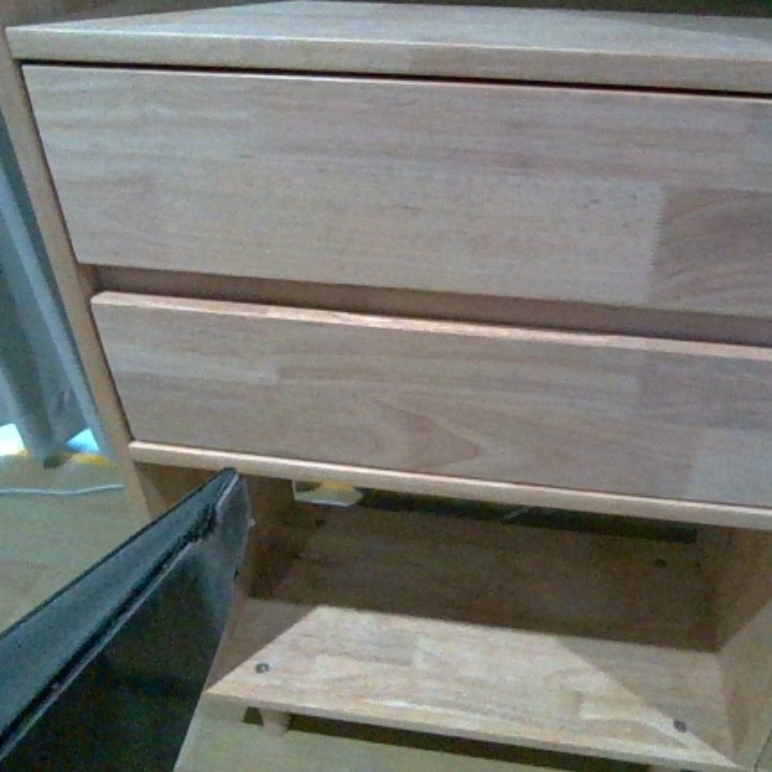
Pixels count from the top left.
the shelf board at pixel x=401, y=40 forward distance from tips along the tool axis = 34.8 cm.
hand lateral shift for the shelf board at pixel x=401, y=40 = Left by 4.4 cm.
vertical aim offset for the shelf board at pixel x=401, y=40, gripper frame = Up by 2.0 cm.
